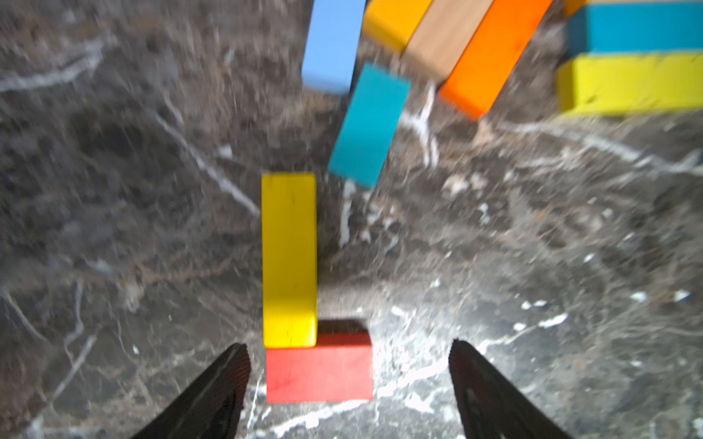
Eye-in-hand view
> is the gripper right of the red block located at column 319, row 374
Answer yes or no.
yes
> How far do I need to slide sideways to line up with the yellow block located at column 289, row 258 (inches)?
left by 1.2 in
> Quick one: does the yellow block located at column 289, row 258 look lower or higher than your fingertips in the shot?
higher
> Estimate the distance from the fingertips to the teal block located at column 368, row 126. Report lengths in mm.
approx. 107 mm
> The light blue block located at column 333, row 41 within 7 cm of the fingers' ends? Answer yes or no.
no
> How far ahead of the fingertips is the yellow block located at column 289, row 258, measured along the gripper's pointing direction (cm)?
approx. 5.0 cm
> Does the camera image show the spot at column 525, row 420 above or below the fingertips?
below
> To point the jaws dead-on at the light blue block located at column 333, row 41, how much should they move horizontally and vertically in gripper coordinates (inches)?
left by 0.3 in, then up by 4.2 in
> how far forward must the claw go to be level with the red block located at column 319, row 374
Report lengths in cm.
approx. 2.2 cm
